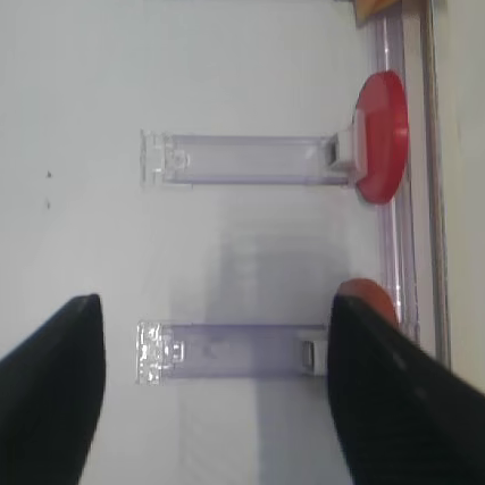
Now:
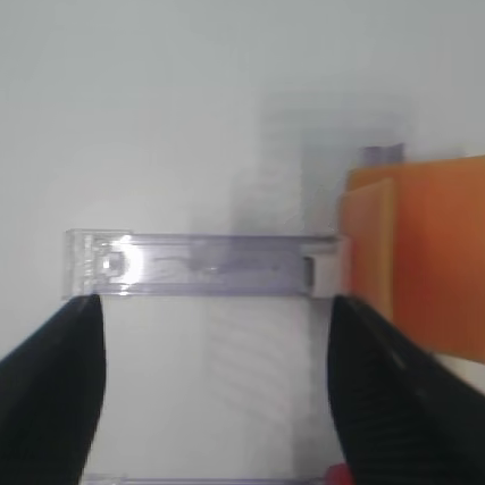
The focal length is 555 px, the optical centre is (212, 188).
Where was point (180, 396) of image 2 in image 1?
[231, 73]
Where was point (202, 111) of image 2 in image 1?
out of view
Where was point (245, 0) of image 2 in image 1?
out of view
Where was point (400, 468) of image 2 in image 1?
on the gripper
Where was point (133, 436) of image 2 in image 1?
[195, 103]
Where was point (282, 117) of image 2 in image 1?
out of view
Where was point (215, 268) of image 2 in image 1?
out of view
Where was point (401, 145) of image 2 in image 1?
out of view
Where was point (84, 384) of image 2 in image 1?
on the gripper
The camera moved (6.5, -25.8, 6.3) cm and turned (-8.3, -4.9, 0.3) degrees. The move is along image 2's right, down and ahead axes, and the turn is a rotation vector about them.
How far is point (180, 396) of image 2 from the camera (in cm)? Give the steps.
In image 1: (231, 73)
Lens distortion: small
Corrected for the turn = (231, 73) rotated by (8.3, 4.9, -0.3) degrees = (280, -15)
Disparity in y = -15 - 396 = -411 px
Pixels from centre = -15 - 188 = -203 px
Depth = (focal length * move down - pixels from centre * move ahead) / disparity = (555 * (-25.8) - (-203) * 6.3) / (-411) = (-14319 - (-1278.9)) / (-411) = -13040.1 / (-411) = 31.7 cm
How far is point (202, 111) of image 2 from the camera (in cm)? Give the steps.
In image 1: out of view, so can't triangulate
Depth ~ 31.8 cm
